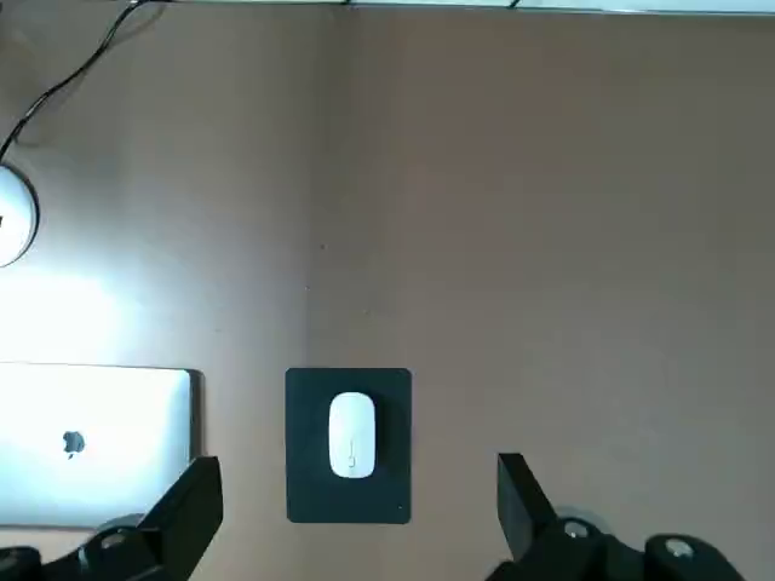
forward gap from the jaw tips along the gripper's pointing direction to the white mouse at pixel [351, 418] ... 40.3 cm
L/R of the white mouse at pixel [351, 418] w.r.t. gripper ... left
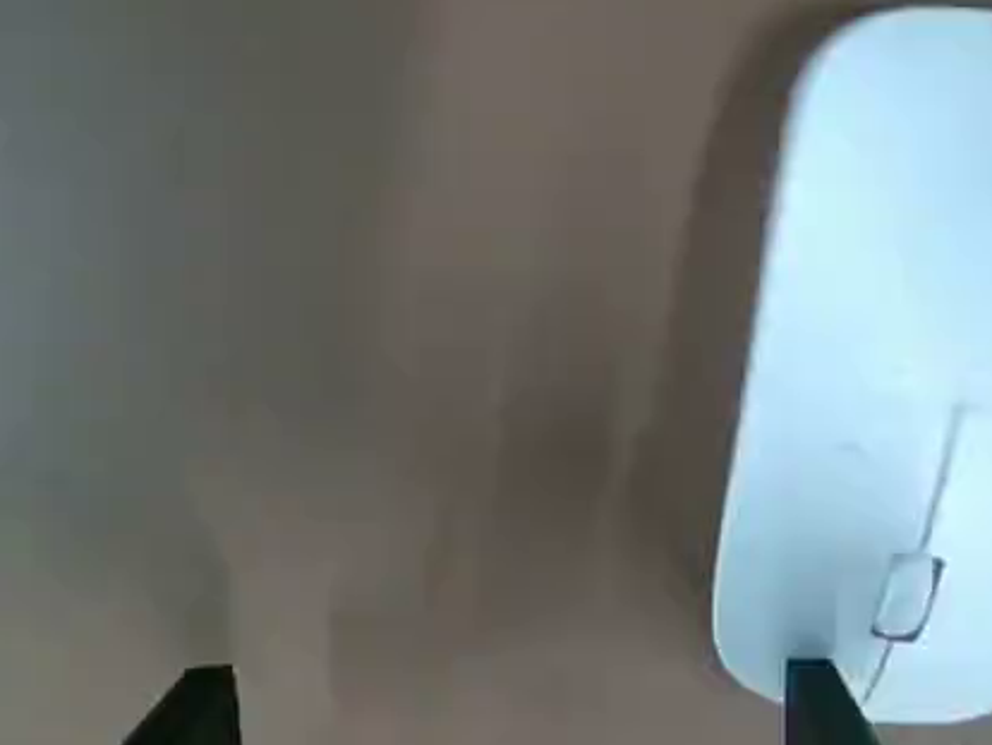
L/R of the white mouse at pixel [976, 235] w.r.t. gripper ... right
